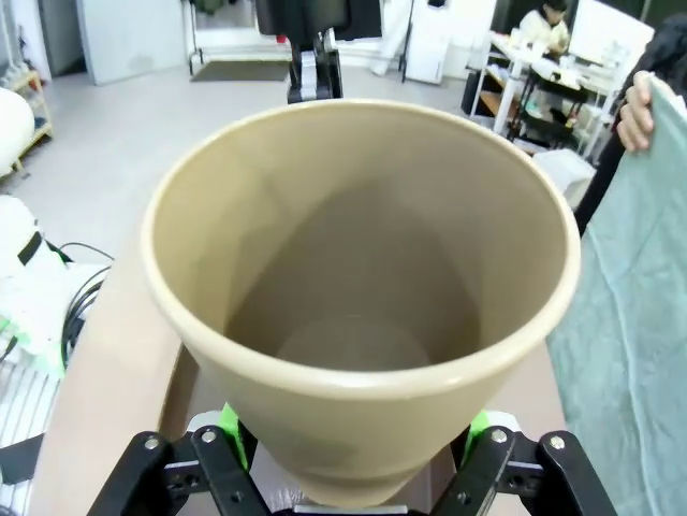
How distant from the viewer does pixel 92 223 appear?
1.816m

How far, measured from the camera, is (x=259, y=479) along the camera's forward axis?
1.059 ft

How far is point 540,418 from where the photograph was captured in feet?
1.257

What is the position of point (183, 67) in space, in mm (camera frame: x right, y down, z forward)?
(-1675, -2086, 3419)

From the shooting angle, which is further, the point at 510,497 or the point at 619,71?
the point at 619,71

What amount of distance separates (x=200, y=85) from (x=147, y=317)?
3.299 m

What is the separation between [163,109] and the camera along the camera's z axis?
8.969 feet

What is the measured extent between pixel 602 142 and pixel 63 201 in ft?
12.645

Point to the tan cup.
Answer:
(360, 291)

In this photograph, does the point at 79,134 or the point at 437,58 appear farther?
the point at 437,58

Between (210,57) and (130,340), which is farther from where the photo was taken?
(210,57)

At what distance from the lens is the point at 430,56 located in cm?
315.8

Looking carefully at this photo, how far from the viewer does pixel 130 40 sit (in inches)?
118.42

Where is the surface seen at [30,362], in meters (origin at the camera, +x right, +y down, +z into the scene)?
(-0.544, 0.163, 0.502)

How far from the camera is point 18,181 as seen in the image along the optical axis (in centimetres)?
206.5

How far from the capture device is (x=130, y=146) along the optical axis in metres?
2.341

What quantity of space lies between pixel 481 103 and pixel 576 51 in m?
0.990

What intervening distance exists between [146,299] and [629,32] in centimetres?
292.9
